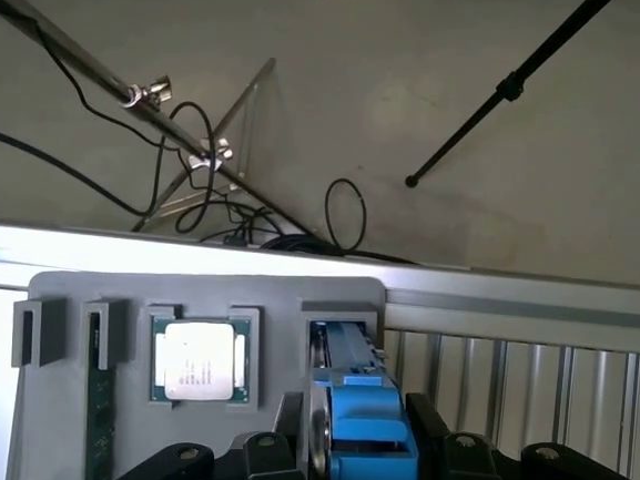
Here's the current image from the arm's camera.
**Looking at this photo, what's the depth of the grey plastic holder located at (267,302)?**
250 mm.

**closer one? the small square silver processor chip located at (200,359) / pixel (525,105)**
The small square silver processor chip located at (200,359).

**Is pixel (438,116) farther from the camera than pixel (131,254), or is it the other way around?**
Pixel (438,116).

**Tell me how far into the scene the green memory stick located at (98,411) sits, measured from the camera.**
232 mm.

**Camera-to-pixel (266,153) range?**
1099 mm.

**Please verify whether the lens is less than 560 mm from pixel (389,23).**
No.

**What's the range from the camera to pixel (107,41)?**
1112 mm.

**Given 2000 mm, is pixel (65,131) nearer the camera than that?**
Yes.

